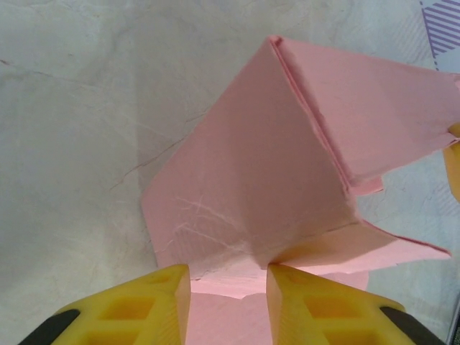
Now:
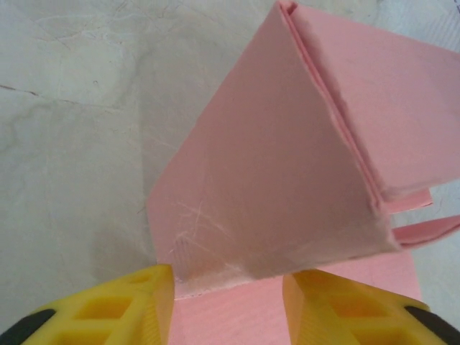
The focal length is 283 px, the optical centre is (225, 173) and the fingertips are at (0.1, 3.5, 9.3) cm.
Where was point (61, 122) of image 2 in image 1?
[34, 94]
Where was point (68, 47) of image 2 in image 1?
[42, 15]
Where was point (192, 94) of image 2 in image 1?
[168, 75]
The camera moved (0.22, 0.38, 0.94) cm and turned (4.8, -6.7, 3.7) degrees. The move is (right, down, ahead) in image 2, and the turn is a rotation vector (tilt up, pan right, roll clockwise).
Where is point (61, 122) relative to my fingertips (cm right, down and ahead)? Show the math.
Match in image 1: (34, 94)
Lens distortion: small
Corrected for the turn = (34, 94) rotated by (-4.8, 6.7, -3.7) degrees = (78, 134)
Parallax in x = 78 − 61 = 17 px
Pixels from centre = 78 − 225 = -147 px
Depth = (focal length × move right − pixels from centre × move ahead) / parallax = (283 × 0.22 − (-147) × 0.94) / 17 = (62.26 − (-138.18)) / 17 = 200.44 / 17 = 11.8 cm
Right of the camera = (x − centre x) × depth / focal length = (61 − 225) × 11.8 / 283 = -6.8 cm
Down from the camera = (y − centre y) × depth / focal length = (122 − 173) × 11.8 / 283 = -2.1 cm
From the fingertips = (right, down, depth) − fingertips = (-6.8, -2.1, 11.8) − (0.1, 3.5, 9.3) = (-6.9, -5.6, 2.5) cm
If I closed now, would that point be between the fingertips? no
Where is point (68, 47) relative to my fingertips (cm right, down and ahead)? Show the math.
Match in image 1: (42, 15)
Lens distortion: small
Corrected for the turn = (42, 15) rotated by (-4.8, 6.7, -3.7) degrees = (84, 63)
Parallax in x = 84 − 68 = 16 px
Pixels from centre = 84 − 225 = -141 px
Depth = (focal length × move right − pixels from centre × move ahead) / parallax = (283 × 0.22 − (-141) × 0.94) / 16 = (62.26 − (-132.54)) / 16 = 194.8 / 16 = 12.2 cm
Right of the camera = (x − centre x) × depth / focal length = (68 − 225) × 12.2 / 283 = -6.8 cm
Down from the camera = (y − centre y) × depth / focal length = (47 − 173) × 12.2 / 283 = -5.4 cm
From the fingertips = (right, down, depth) − fingertips = (-6.8, -5.4, 12.2) − (0.1, 3.5, 9.3) = (-6.9, -8.9, 2.9) cm
If I closed now, would that point be between the fingertips? no
